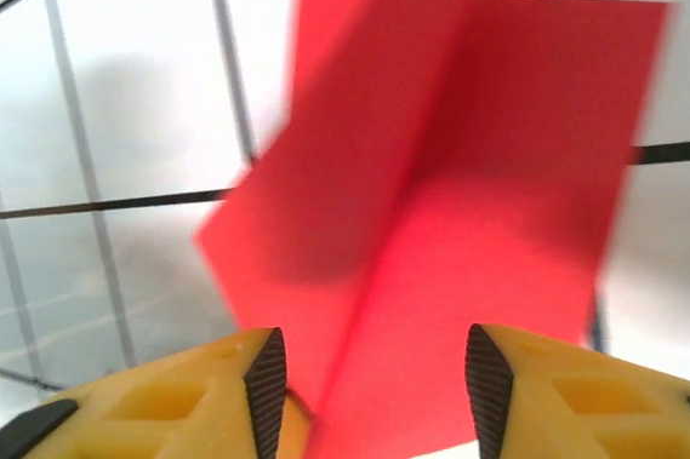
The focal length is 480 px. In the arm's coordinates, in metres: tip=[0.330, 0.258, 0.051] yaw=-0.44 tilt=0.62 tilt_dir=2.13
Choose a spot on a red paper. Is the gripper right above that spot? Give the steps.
Red paper: at (465, 182)
Going straight down, the gripper lands at: (455, 283)
Gap right in the image: about 0.002 m
Gap up in the image: about 0.028 m
Image right, in the arm's axes = (cos(yaw), sin(yaw)) = (cos(-0.44), sin(-0.44)) = (0.905, -0.426)
Image up, in the arm's axes = (-sin(yaw), cos(yaw)) = (0.426, 0.905)
Move = gap right * image right + gap up * image up = 0.002 * (0.905, -0.426) + 0.028 * (0.426, 0.905) = (0.014, 0.024) m
Target = tip + move = (0.330, 0.258) + (0.014, 0.024) = (0.344, 0.282) m
Distance to move = sqrt(0.014^2 + 0.024^2) = 0.028 m
Lined up (within 0.02 m)? 0.028 >= 0.02, so no
